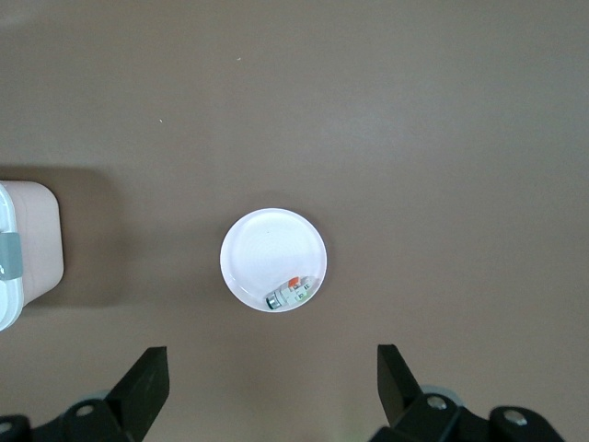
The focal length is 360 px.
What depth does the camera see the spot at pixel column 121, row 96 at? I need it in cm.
60.1 centimetres

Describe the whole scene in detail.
A round white plate sits on a plain grey-brown surface, holding a small white item with orange and green markings near its lower right edge. At the left edge, part of a pale container with a grey-blue clasp is visible. Two dark gripper fingers reach in from the bottom corners.

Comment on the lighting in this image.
The lighting is soft and fairly even, with a soft shadow beside the container on the left.

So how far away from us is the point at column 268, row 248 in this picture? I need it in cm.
62.8 centimetres

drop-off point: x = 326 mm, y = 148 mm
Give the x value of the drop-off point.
326 mm

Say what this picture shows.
It shows a small printed item on a white plate on a plain surface, with a pale container at the left and black gripper fingers at the bottom.

